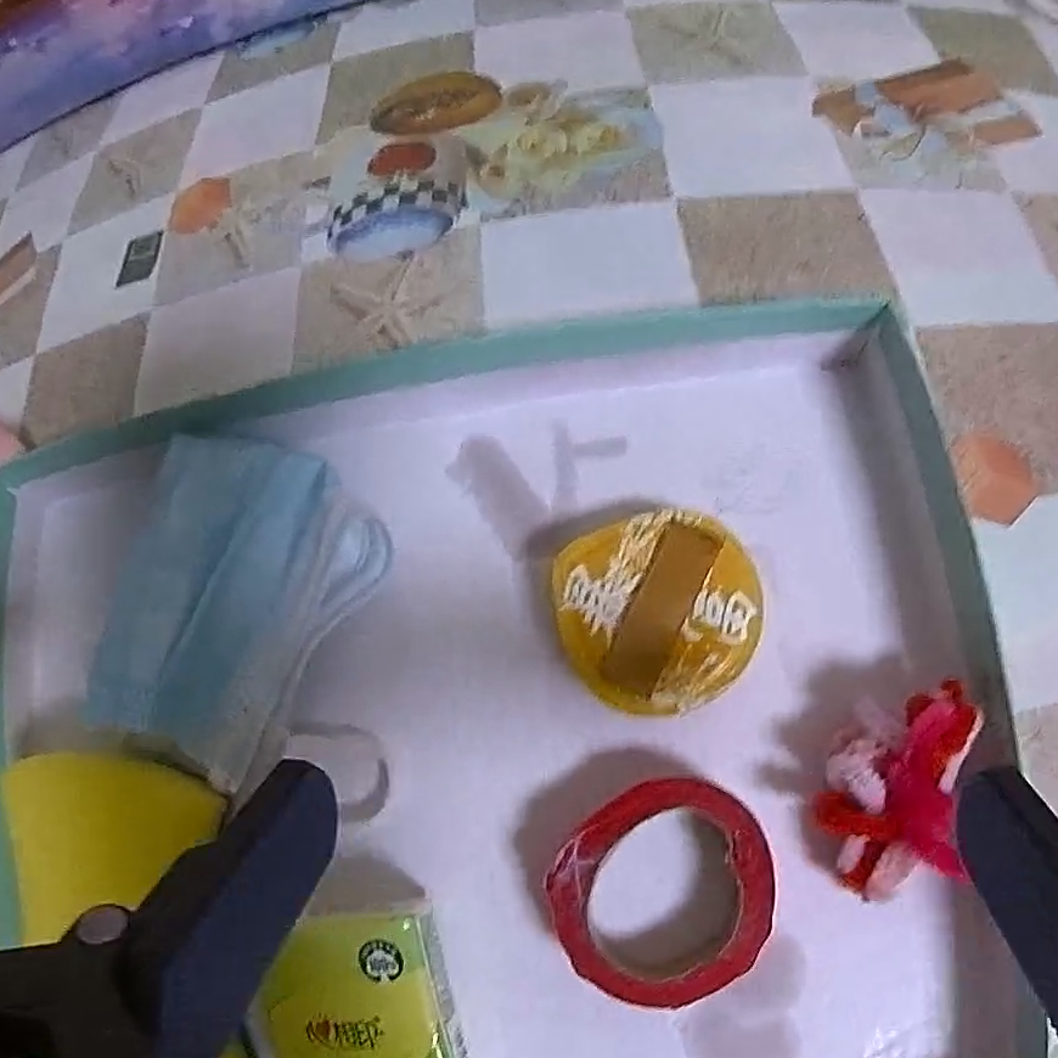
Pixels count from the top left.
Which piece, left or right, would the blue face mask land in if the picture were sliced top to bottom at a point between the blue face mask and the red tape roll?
left
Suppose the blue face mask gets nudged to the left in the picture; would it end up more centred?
no
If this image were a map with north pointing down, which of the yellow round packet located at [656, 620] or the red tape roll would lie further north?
the red tape roll
